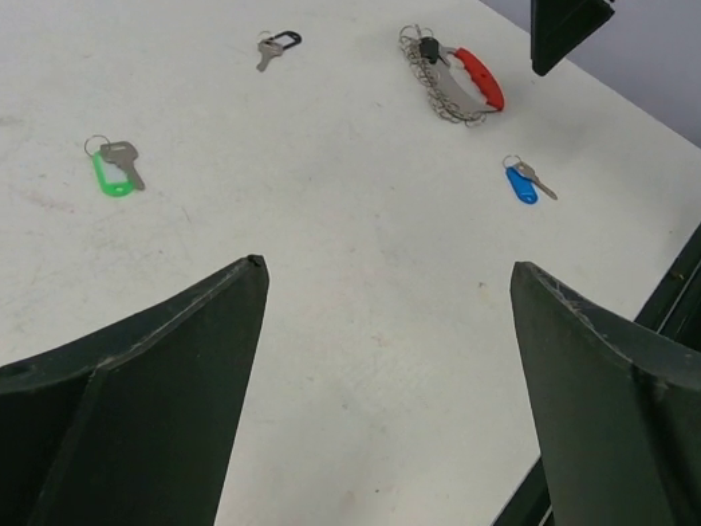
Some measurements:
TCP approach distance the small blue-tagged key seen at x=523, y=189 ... 25.6 centimeters.
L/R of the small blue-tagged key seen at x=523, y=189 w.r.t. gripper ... Right.
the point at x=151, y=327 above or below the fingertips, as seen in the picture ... Below.
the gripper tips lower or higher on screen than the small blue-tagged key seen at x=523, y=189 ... Lower.
